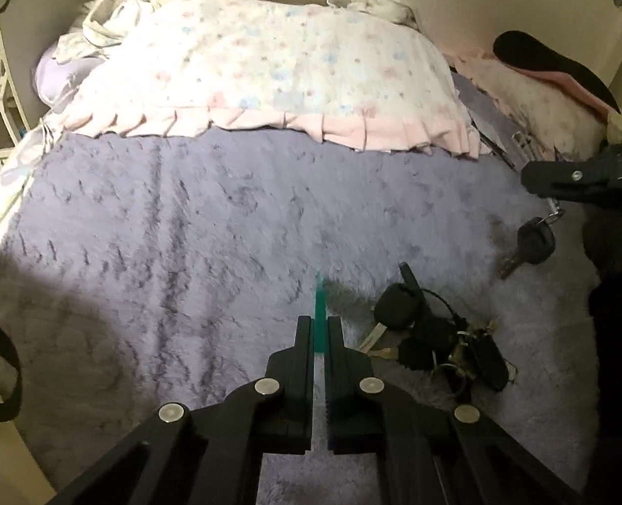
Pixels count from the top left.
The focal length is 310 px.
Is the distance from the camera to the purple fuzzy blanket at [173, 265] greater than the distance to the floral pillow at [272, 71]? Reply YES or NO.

NO

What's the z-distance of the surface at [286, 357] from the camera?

Close to 3.6 inches.

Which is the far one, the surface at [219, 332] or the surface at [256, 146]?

The surface at [256, 146], it's more distant.

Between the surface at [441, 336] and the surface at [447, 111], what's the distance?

About 11.7 inches, straight-line.

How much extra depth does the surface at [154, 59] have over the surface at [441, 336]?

Depth difference is 5.1 inches.

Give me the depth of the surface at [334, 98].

13.6 inches, roughly.

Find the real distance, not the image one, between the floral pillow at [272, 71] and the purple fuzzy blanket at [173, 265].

Straight line: 11.3 inches.

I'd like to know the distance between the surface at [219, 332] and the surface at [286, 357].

Roughly 5.2 inches.

